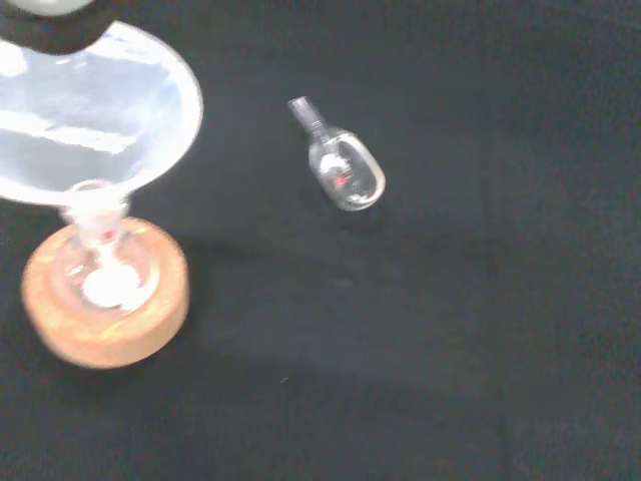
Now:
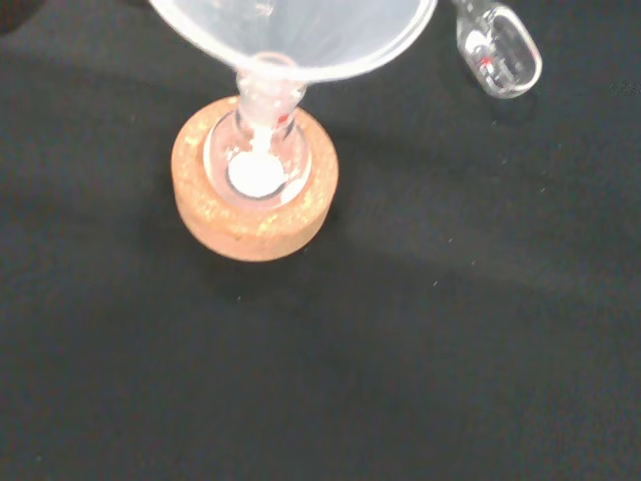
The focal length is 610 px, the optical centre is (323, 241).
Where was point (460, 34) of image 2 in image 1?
[314, 157]
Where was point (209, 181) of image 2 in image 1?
[56, 297]
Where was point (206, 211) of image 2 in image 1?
[52, 322]
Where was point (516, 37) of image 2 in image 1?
[358, 159]
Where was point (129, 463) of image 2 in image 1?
out of view
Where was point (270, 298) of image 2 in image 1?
[119, 402]
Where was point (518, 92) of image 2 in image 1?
[363, 205]
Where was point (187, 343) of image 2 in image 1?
[32, 449]
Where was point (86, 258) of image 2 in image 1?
out of view
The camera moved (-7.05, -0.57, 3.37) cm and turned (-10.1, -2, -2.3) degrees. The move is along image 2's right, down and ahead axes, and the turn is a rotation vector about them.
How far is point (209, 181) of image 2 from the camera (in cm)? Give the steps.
In image 1: (56, 297)
Lens distortion: small
Corrected for the turn = (56, 297) rotated by (10.1, 2, 2.3) degrees = (81, 179)
Parallax in x = 81 - 209 = -128 px
Pixels from centre = 81 - 323 = -242 px
Depth = (focal length × move right - pixels from centre × move ahead) / parallax = (610 × (-7.05) - (-242) × 3.37) / (-128) = (-4300.5 - (-815.54)) / (-128) = -3484.96 / (-128) = 27.2 cm
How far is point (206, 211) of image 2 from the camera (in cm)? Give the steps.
In image 1: (52, 322)
Lens distortion: small
Corrected for the turn = (52, 322) rotated by (10.1, 2, 2.3) degrees = (78, 203)
Parallax in x = 78 - 206 = -128 px
Pixels from centre = 78 - 323 = -245 px
Depth = (focal length × move right - pixels from centre × move ahead) / parallax = (610 × (-7.05) - (-245) × 3.37) / (-128) = (-4300.5 - (-825.65)) / (-128) = -3474.85 / (-128) = 27.1 cm
